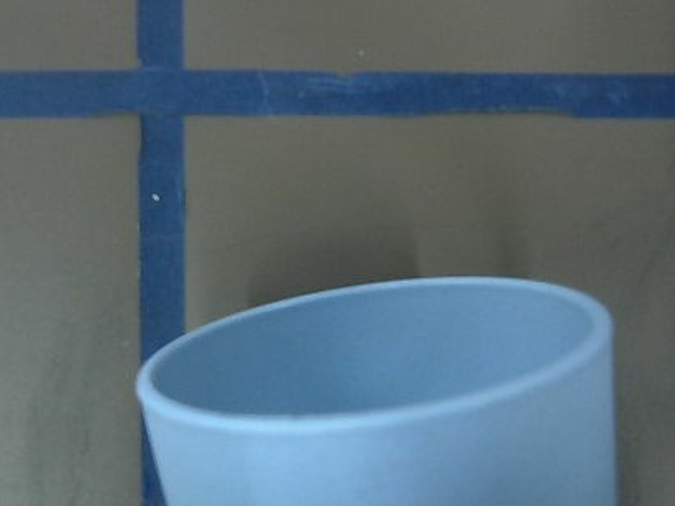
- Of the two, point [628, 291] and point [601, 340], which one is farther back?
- Point [628, 291], it's more distant.
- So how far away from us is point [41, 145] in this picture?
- Point [41, 145] sits about 7 inches away.
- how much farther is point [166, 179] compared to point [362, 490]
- by 2 inches
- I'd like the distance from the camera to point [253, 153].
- 7 inches.
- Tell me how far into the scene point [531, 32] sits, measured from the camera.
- Its depth is about 7 inches.
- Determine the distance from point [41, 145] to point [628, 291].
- Around 5 inches.
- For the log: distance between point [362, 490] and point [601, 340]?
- Around 2 inches.
